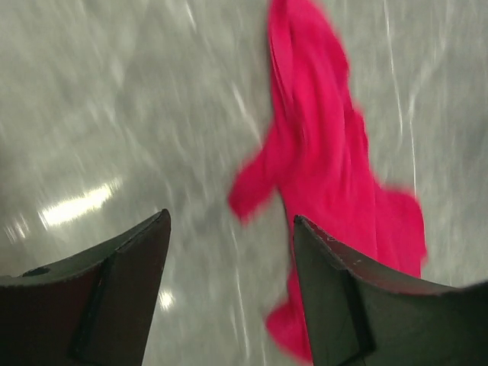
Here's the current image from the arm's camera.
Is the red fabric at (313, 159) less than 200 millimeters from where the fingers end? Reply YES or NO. NO
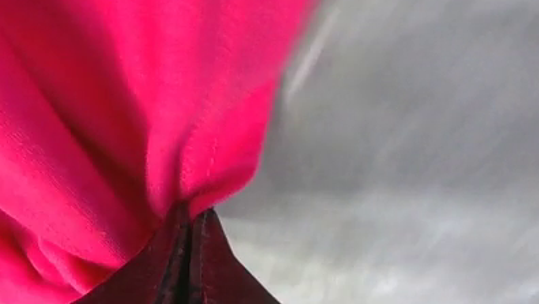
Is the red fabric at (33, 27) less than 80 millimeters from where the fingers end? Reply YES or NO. YES
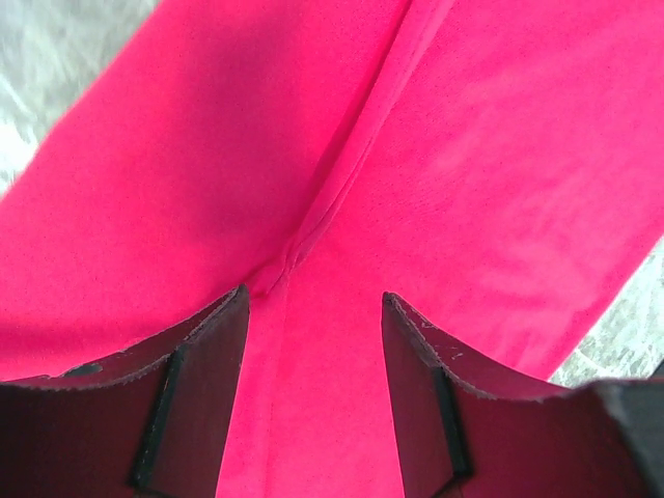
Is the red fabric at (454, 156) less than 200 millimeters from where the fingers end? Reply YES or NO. YES
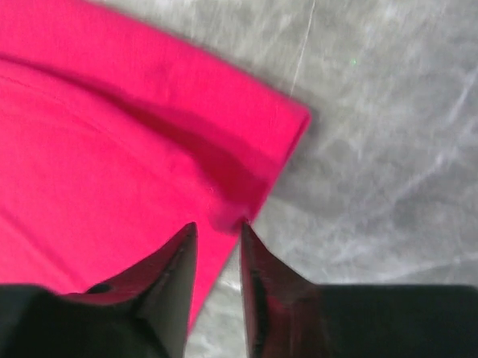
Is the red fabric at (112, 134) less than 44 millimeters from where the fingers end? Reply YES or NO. NO
